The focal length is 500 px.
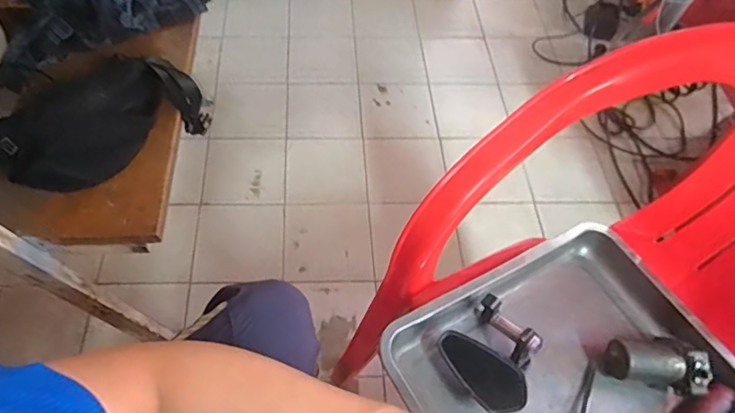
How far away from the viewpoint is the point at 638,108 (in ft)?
4.477

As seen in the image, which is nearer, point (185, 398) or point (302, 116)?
point (185, 398)

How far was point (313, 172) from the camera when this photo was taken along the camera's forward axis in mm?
1211

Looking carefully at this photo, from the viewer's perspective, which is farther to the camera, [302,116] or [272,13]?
[272,13]

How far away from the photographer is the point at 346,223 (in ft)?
3.742

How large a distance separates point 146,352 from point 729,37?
0.636 metres

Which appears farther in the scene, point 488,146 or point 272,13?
point 272,13

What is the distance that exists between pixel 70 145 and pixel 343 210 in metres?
0.648

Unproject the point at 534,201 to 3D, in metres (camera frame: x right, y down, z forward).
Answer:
(0.388, -0.013, 1.228)

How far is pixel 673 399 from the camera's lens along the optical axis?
649mm

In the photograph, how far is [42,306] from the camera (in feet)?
3.266

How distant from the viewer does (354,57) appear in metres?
1.430

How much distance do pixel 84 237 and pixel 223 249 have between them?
44.5 centimetres

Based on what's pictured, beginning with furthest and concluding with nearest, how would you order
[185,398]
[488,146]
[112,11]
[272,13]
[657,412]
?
[272,13] → [112,11] → [657,412] → [488,146] → [185,398]

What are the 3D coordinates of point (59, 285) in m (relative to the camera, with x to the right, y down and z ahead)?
(-0.454, 0.116, 0.701)

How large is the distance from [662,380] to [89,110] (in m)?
0.786

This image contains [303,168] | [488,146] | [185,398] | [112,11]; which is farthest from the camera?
[303,168]

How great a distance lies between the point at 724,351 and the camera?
64.9cm

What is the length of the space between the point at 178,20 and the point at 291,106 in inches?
18.44

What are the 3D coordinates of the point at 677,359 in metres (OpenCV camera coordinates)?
(0.351, 0.174, 0.616)

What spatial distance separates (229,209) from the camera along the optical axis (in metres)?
1.137

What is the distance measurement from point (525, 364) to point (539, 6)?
4.152ft

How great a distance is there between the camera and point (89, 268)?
3.192 feet
